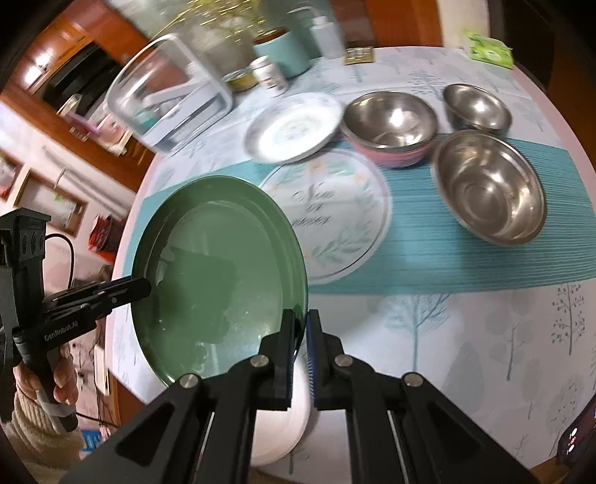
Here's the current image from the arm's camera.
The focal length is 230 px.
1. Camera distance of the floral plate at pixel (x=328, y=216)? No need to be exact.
28 cm.
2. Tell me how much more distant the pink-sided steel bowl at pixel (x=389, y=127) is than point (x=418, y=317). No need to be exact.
4 cm.
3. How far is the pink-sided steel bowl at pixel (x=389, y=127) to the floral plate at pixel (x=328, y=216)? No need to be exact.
15 cm.
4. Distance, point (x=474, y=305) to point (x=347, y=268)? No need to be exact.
15 cm.
